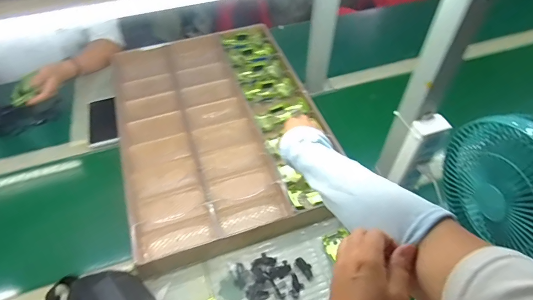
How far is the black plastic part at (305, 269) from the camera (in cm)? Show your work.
Endpoints: (296, 258), (312, 278)
Actual span: about 4.8 cm
Apparent span = sqrt((312 - 296)^2 + (278 - 258)^2) = 26 px
Focal length: about 350 px
Depth = focal length * actual span / apparent span = 350 * 4.8 / 26 = 64.6 cm
